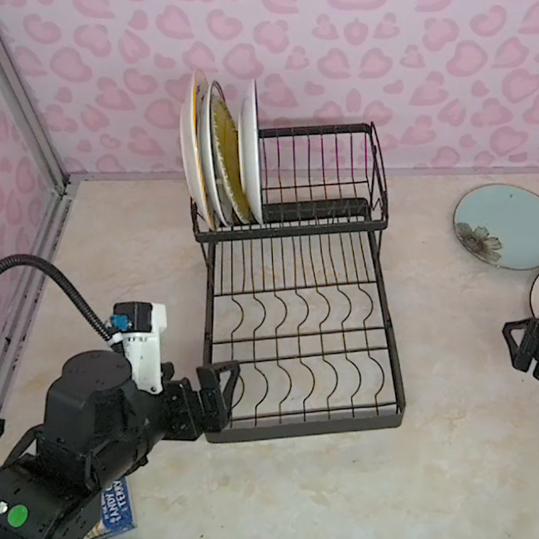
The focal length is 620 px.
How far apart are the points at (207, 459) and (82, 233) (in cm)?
51.1
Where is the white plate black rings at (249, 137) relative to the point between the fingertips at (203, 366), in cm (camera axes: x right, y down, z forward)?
4.5, -27.5, 6.5
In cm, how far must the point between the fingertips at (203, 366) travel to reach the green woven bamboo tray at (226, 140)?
27.8
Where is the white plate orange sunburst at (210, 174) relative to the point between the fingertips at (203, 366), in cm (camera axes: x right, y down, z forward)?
0.0, -22.7, 4.2
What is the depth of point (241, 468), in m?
0.870
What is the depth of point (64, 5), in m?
0.983
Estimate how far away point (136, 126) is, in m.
1.172
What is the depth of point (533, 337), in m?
0.722
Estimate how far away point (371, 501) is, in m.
0.840
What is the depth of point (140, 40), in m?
1.039
